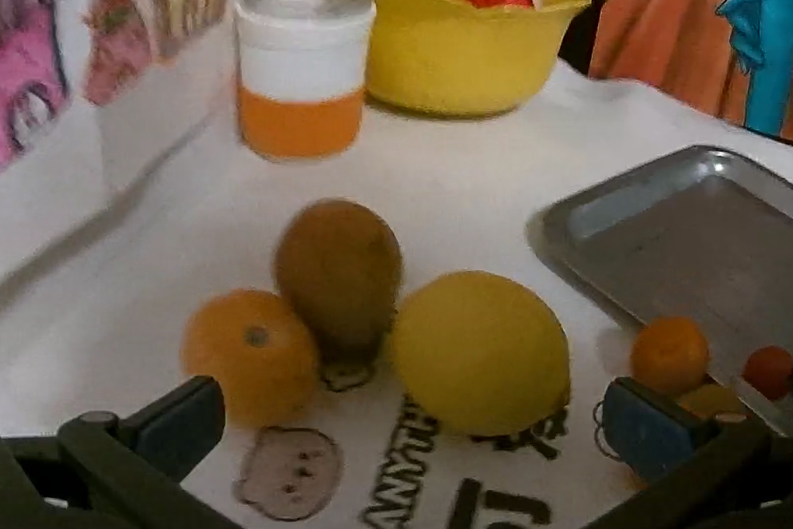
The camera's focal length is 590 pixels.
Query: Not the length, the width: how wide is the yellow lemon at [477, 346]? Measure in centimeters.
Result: Roughly 5.5 centimeters.
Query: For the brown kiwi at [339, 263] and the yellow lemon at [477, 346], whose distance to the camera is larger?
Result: The brown kiwi.
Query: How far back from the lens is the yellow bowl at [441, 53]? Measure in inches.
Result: Roughly 14.9 inches.
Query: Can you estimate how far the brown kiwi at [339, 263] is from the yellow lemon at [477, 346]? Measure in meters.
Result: Roughly 0.060 meters.
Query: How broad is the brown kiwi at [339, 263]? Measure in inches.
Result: Roughly 1.9 inches.
